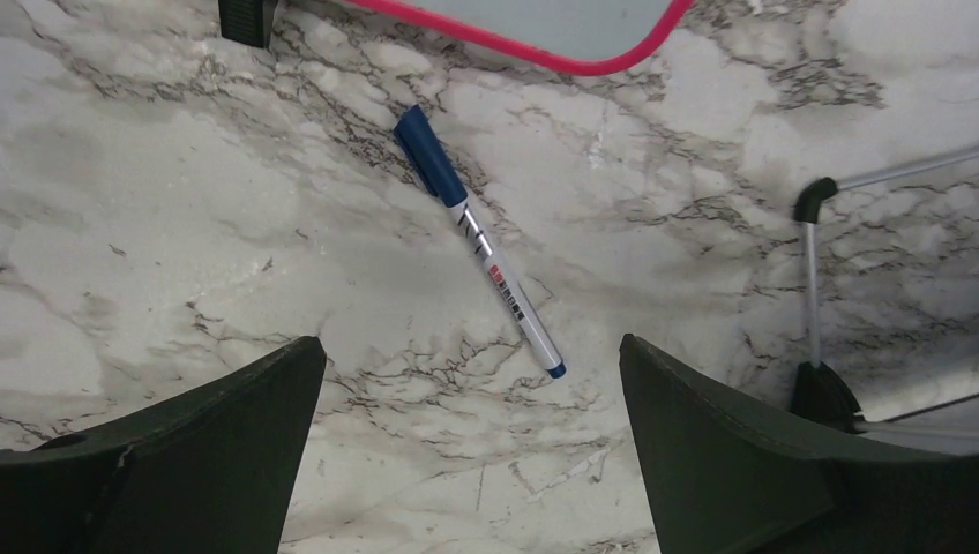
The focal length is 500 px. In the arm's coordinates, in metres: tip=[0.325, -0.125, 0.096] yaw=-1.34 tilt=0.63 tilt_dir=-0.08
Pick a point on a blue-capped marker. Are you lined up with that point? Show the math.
Blue-capped marker: at (479, 240)
Where the gripper would land if lowered straight down: (435, 276)
Offset right in the picture ≈ 0.017 m
Offset up in the picture ≈ 0.017 m
Picture right, in the arm's axes = (cos(yaw), sin(yaw)) = (cos(-1.34), sin(-1.34)) = (0.229, -0.973)
Picture up, in the arm's axes = (-sin(yaw), cos(yaw)) = (0.973, 0.229)
Move = offset right × picture right + offset up × picture up = 0.017 × (0.229, -0.973) + 0.017 × (0.973, 0.229) = (0.020, -0.013) m
New position = tip + move = (0.325, -0.125) + (0.020, -0.013) = (0.345, -0.138) m
Length of the move = √(0.020² + (-0.013)²) = 0.024 m
Lined up (within 0.02 m)? 0.024 ≥ 0.02, so no
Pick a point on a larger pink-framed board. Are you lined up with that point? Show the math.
Larger pink-framed board: at (543, 35)
Where the gripper would land if lowered straight down: (435, 276)
Offset right in the picture ≈ 0.031 m
Offset up in the picture ≈ 0.091 m
Picture right, in the arm's axes = (cos(yaw), sin(yaw)) = (cos(-1.34), sin(-1.34)) = (0.229, -0.973)
Picture up, in the arm's axes = (-sin(yaw), cos(yaw)) = (0.973, 0.229)
Move = offset right × picture right + offset up × picture up = 0.031 × (0.229, -0.973) + 0.091 × (0.973, 0.229) = (0.096, -0.009) m
New position = tip + move = (0.325, -0.125) + (0.096, -0.009) = (0.421, -0.134) m
Length of the move = √(0.096² + (-0.009)²) = 0.096 m
Lined up (within 0.02 m)? 0.096 ≥ 0.02, so no
